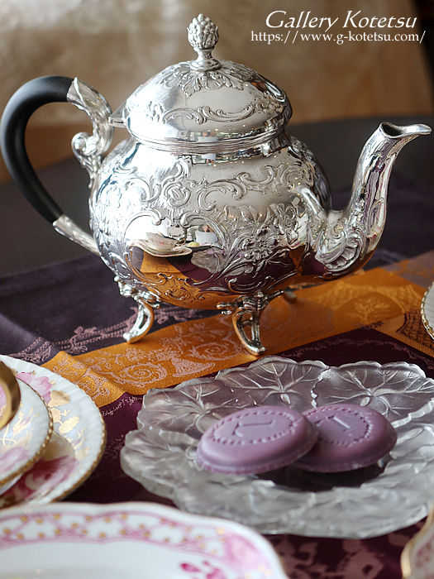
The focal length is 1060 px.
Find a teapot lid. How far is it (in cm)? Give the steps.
Pixel: (205, 103)
Edges: (111, 115), (286, 98)
Apparent span = √((286 − 111)² + (115 − 98)²) = 176 px
Physical span ≈ 10.5 cm
Depth = focal length × physical span / apparent span = 1060 × 10.5 / 176 = 63.2 cm
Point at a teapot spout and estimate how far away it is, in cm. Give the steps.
Pixel: (364, 203)
Edges: (330, 278), (398, 126)
Apparent span = √((398 − 330)² + (278 − 126)²) = 167 px
Physical span ≈ 10.2 cm
Depth = focal length × physical span / apparent span = 1060 × 10.2 / 167 = 64.7 cm
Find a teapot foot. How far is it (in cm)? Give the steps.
Pixel: (249, 318)
Edges: (249, 295), (250, 352)
Apparent span = √((250 − 249)² + (352 − 295)²) = 57 px
Physical span ≈ 3.7 cm
Depth = focal length × physical span / apparent span = 1060 × 3.7 / 57 = 68.8 cm
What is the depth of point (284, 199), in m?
0.639
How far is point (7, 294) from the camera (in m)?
0.790
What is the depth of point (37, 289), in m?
0.799
